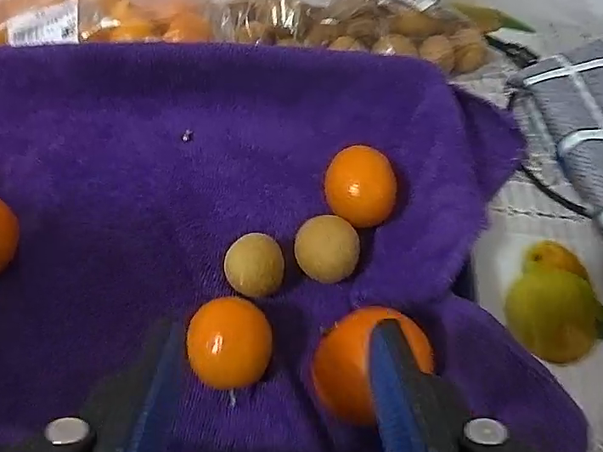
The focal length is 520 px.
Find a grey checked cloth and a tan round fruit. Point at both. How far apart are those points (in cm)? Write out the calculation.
Grey checked cloth: at (593, 98), depth ≈ 23.4 cm
Tan round fruit: at (329, 244), depth ≈ 20.2 cm
Offset in the image plane ≈ 16.2 cm
Depth offset = 23.4 − 20.2 = 3.2 cm
Distance = √(offset in the image plane² + depth offset²) = √(16.2² + 3.2²) = 16.5 cm
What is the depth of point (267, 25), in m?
0.29
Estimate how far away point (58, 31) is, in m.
0.29
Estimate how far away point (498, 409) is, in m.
0.15
